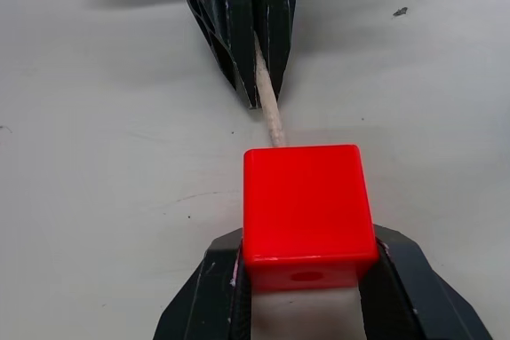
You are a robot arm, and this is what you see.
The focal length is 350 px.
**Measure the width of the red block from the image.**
Around 28mm.

